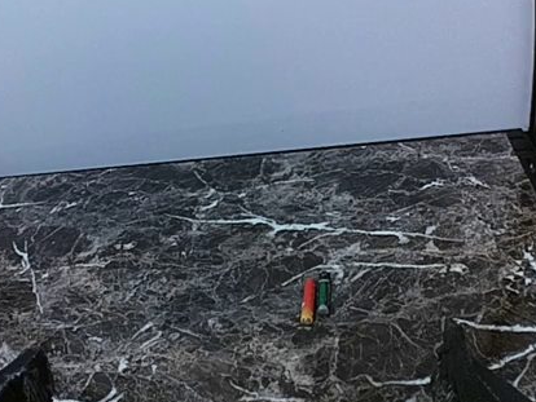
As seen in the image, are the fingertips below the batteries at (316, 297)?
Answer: yes
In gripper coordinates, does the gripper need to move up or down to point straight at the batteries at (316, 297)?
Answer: down
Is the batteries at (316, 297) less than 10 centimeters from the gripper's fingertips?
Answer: no
